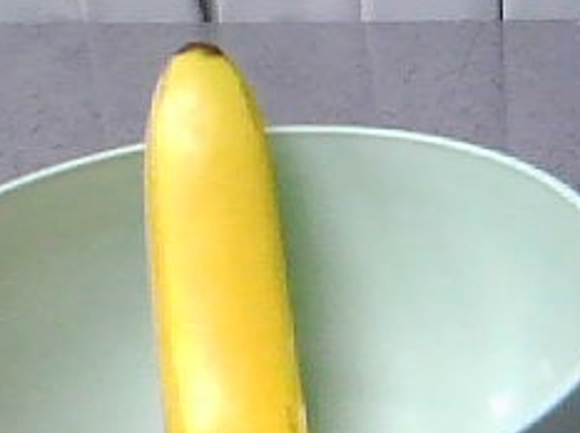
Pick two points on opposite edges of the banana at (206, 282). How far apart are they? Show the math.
Real span ≈ 3.7 cm
Edge pixels: (154, 290), (284, 272)
Span in pixels = sqrt((284 - 154)^2 + (290 - 272)^2) = 131 px
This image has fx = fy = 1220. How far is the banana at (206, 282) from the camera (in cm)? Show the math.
Depth = focal length * real span / span in pixels = 1220 * 3.7 / 131 = 34.5 cm
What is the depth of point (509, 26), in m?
0.779
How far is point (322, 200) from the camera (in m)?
0.391
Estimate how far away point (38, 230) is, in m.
0.368
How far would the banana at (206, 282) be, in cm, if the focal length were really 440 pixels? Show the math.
Depth = focal length * real span / span in pixels = 440 * 3.7 / 131 = 12.4 cm
